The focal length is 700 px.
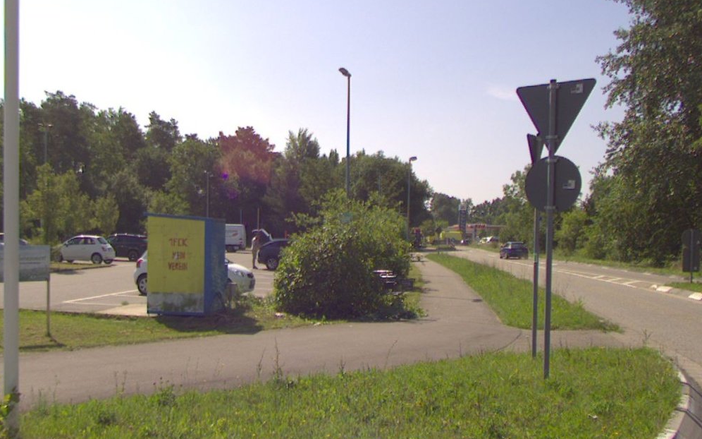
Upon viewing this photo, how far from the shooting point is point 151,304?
47.6ft

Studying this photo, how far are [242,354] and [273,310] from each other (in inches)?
277

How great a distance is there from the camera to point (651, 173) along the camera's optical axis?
4538cm

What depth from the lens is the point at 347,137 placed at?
90.5 feet

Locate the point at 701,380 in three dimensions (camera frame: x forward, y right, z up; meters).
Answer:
(8.81, 4.06, -1.84)

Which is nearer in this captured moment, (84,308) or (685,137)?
(84,308)

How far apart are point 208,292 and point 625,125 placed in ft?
110

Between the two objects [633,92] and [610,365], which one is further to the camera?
[633,92]

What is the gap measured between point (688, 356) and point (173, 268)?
9405 mm

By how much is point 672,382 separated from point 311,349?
523 cm

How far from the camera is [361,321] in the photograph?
15640 millimetres

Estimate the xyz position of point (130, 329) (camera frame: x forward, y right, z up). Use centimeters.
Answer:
(1291, -423, -202)

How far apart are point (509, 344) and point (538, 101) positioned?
5220 millimetres

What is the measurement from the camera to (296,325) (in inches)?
566

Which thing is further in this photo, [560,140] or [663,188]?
[663,188]

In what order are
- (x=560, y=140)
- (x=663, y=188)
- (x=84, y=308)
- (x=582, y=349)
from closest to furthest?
(x=560, y=140) < (x=582, y=349) < (x=84, y=308) < (x=663, y=188)

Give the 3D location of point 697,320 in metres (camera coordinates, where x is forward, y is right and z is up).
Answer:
(15.59, 7.07, -2.04)

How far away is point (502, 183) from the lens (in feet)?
268

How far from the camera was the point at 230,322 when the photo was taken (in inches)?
559

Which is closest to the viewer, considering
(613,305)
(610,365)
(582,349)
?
(610,365)

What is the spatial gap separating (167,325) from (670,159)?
35167mm

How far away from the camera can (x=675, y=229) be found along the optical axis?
44.4 metres

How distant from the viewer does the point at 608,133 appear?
4247 cm
